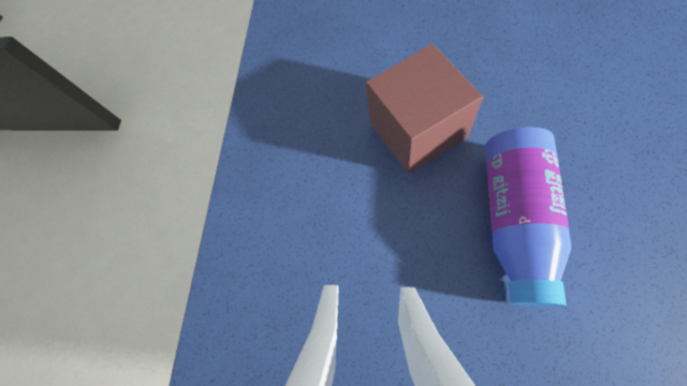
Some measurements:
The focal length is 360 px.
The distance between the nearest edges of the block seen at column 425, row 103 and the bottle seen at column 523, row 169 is 18 millimeters.
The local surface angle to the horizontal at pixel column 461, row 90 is 0°.
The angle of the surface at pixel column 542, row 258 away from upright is 67°.
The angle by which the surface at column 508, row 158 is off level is 38°.
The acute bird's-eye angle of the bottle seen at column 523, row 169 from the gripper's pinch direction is 88°.
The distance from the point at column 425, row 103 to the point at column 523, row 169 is 75 millimeters.
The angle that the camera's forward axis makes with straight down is 22°.
